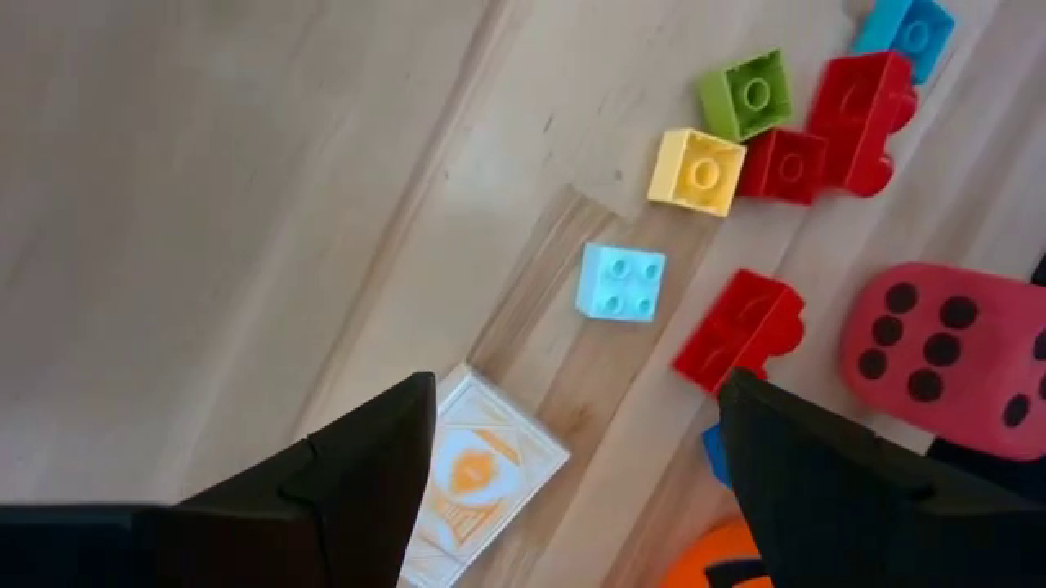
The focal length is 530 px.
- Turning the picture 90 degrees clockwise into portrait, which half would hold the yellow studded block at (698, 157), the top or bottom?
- Bottom.
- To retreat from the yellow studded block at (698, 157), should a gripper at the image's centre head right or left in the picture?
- Left.
